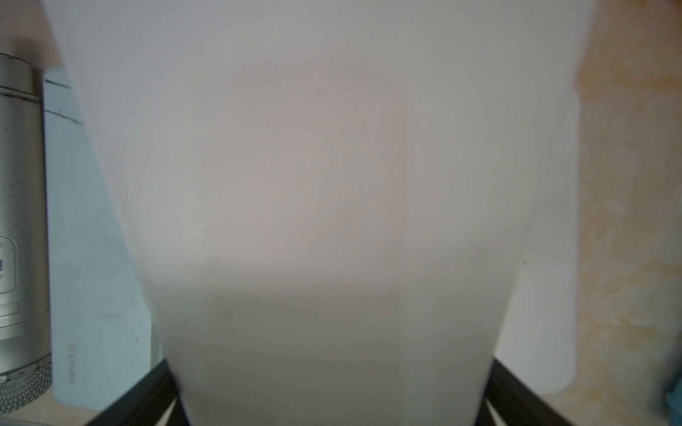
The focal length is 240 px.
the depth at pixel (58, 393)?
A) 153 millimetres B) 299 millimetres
A
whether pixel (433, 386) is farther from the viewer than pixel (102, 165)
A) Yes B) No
B
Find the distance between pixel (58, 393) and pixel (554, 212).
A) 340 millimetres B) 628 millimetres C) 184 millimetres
A
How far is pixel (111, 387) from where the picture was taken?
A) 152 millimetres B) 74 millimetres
A
